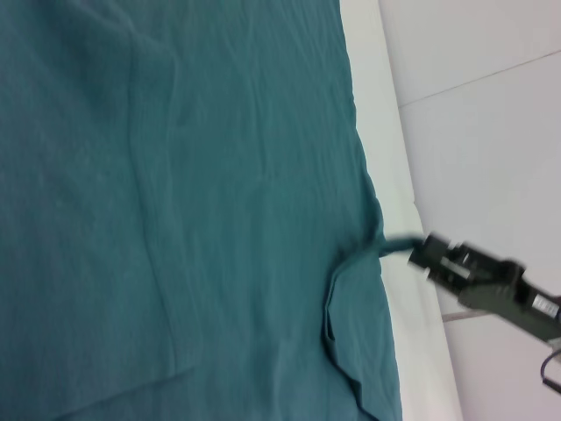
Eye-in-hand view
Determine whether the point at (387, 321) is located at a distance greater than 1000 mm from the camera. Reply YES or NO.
NO
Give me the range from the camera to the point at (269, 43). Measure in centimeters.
44.5 cm
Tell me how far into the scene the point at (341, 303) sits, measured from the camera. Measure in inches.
17.1 in
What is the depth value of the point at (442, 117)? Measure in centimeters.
91.5 cm
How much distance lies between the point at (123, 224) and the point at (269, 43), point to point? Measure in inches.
10.6 in
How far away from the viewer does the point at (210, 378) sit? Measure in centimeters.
25.3 cm
